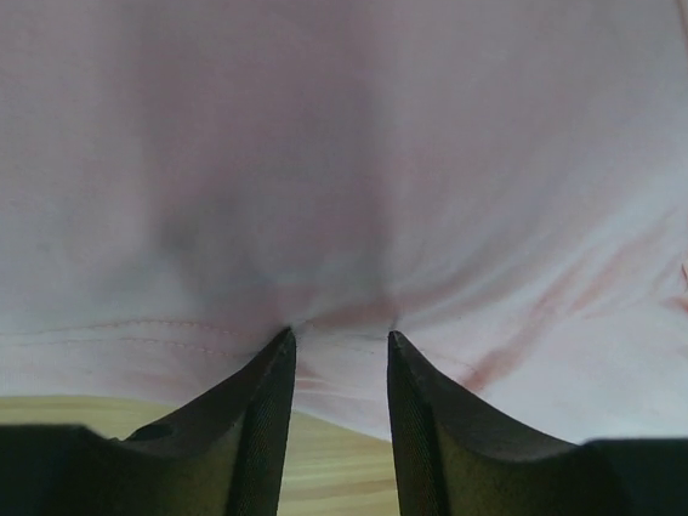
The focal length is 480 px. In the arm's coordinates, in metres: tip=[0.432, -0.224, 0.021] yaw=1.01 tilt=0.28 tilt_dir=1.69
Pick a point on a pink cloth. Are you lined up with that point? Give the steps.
Pink cloth: pixel (195, 166)
Where the gripper would land: (333, 319)
Gap right in the picture ≈ -0.033 m
Gap up in the picture ≈ 0.058 m
Picture right, in the arm's axes = (cos(yaw), sin(yaw)) = (cos(1.01), sin(1.01)) = (0.532, 0.847)
Picture up, in the arm's axes = (-sin(yaw), cos(yaw)) = (-0.847, 0.532)
Move = gap right × picture right + gap up × picture up = -0.033 × (0.532, 0.847) + 0.058 × (-0.847, 0.532) = (-0.067, 0.003) m
Goal = tip + move = (0.432, -0.224) + (-0.067, 0.003) = (0.365, -0.221) m
Length of the move = √((-0.067)² + 0.003²) = 0.067 m
Lined up (within 0.02 m)? 0.067 ≥ 0.02, so no
